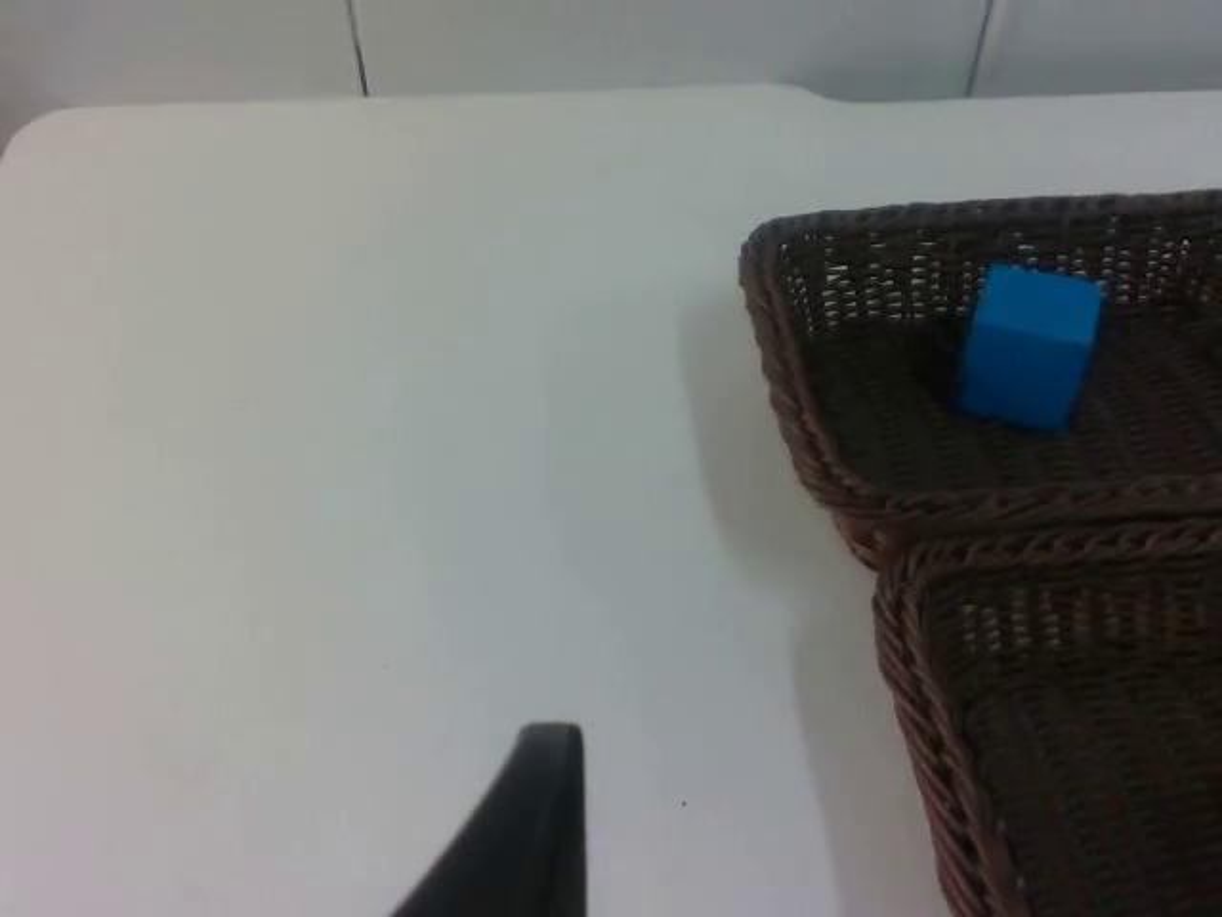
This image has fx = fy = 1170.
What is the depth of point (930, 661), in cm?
40.2
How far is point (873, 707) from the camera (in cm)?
45.6
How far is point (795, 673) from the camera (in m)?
0.47
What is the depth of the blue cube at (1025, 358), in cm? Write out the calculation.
Real size ≈ 6.9 cm
Edges: (1010, 424), (1046, 272)
Size in pixels = sqrt((1046 - 1010)^2 + (424 - 272)^2) = 156 px
Distance = focal length * real size / size in pixels = 1170 * 6.9 / 156 = 51.8 cm
